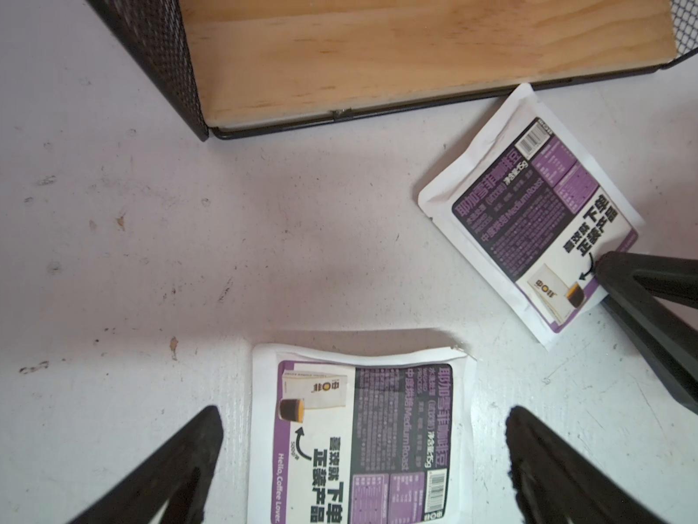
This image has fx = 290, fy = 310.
What's the camera's distance to the spot at pixel (446, 189) in mm? A rough figure will do. Format: JSON
Answer:
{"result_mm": 169}
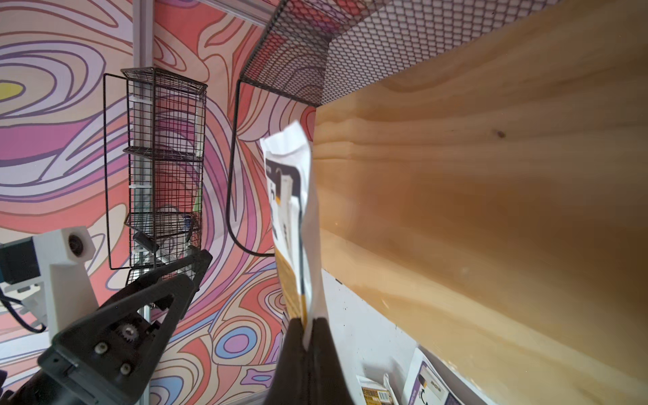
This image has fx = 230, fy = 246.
What's the camera's distance to the spot at pixel (570, 169) in mm? A rough figure will do. Format: JSON
Answer:
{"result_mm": 81}
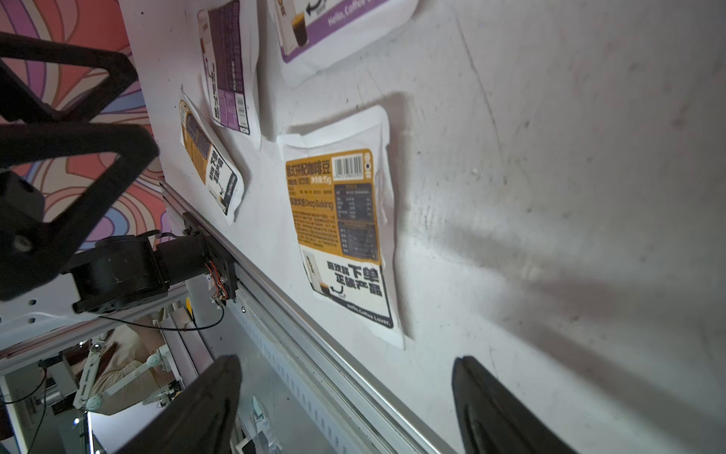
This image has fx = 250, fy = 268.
What's the camera's distance to the spot at pixel (490, 423) in mm? A rough figure will do. Format: JSON
Answer:
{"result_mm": 76}
